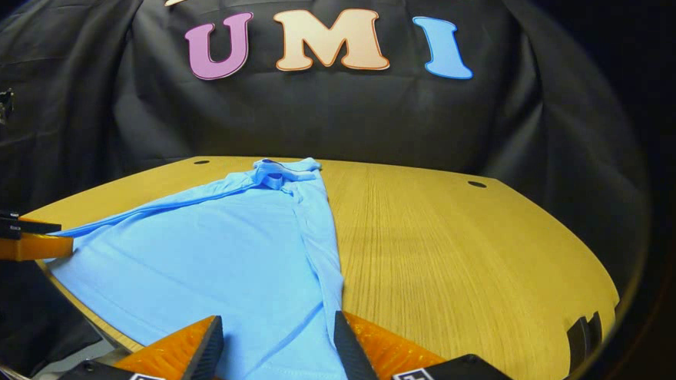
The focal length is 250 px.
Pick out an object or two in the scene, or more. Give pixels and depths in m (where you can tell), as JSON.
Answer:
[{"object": "wooden table", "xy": [462, 254], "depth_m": 0.262}, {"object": "light blue shirt", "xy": [217, 254], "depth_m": 0.226}, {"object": "dark clamp", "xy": [585, 332]}]

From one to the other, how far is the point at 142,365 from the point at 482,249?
13.84 inches

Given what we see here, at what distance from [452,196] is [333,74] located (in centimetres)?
55.6

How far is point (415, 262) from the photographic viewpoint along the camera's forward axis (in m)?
0.242

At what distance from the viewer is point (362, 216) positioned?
0.357m

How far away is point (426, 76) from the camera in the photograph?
0.697 metres

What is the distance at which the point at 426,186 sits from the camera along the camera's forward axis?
56.5 centimetres

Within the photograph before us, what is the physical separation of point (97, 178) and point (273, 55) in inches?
35.16

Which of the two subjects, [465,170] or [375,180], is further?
[465,170]

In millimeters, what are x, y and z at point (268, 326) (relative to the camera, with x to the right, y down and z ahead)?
(-44, 109, 143)

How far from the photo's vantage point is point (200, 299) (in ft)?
0.520

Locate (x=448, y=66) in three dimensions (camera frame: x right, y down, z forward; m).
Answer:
(0.401, -0.474, 0.672)

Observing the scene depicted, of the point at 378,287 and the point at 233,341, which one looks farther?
the point at 378,287

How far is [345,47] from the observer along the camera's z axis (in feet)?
2.301

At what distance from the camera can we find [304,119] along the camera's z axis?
2.587 feet

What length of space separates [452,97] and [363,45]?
0.341 meters

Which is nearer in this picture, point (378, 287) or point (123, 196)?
point (378, 287)

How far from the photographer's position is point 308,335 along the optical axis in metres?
0.139
